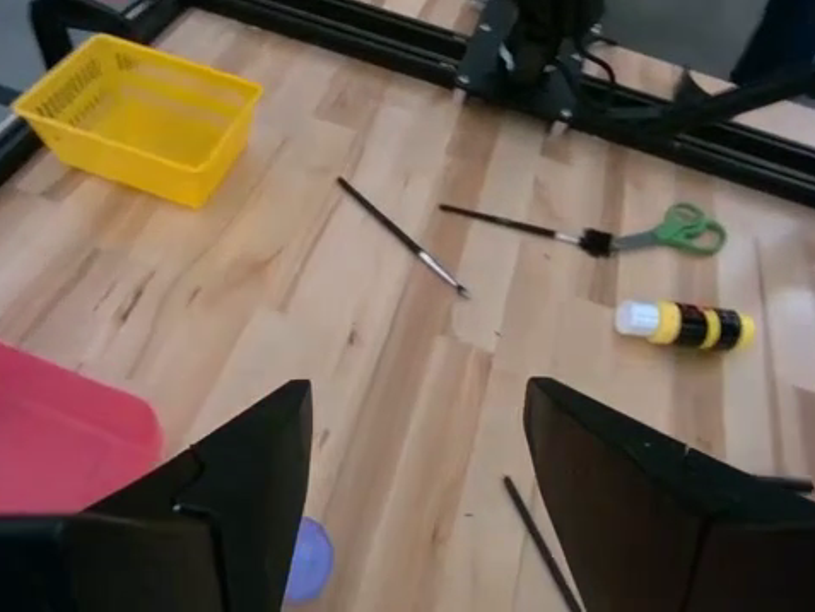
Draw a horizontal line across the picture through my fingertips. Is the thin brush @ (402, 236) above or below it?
In the picture, the thin brush @ (402, 236) is above the fingertips.
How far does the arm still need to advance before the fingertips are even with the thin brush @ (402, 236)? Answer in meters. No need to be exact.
About 0.35 meters along the axis.
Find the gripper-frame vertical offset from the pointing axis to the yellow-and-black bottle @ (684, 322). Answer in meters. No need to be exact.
You'd move 0.09 meters down.
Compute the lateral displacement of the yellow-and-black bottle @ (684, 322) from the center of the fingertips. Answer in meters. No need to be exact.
Best guess: 0.22 meters to the right.
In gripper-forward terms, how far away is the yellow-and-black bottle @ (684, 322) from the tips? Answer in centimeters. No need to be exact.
Looks like 29 centimeters.
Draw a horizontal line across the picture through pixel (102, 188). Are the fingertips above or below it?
The fingertips appear below pixel (102, 188) in the picture.
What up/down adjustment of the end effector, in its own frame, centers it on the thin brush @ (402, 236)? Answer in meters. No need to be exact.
Shift 0.04 meters down.
